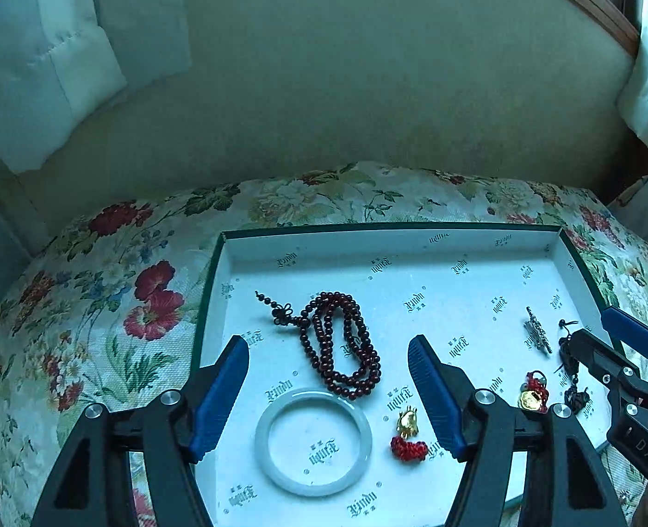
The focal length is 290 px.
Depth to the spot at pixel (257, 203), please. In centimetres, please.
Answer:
31.6 cm
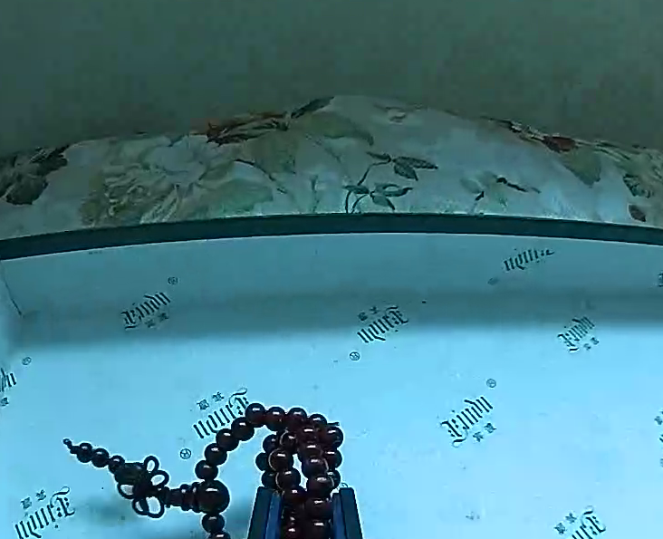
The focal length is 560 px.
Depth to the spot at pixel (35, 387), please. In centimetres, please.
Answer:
15.5 cm
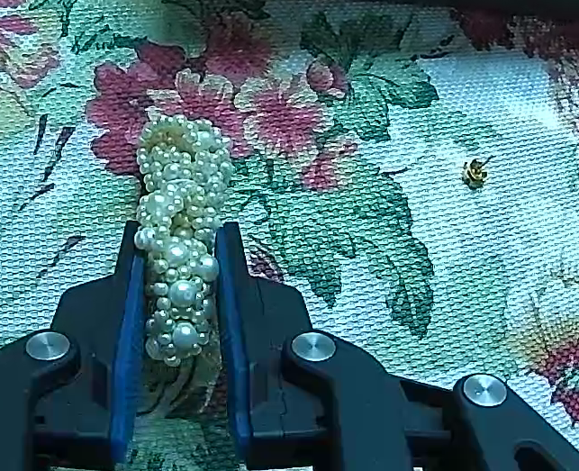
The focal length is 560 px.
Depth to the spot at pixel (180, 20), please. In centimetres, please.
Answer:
15.8 cm
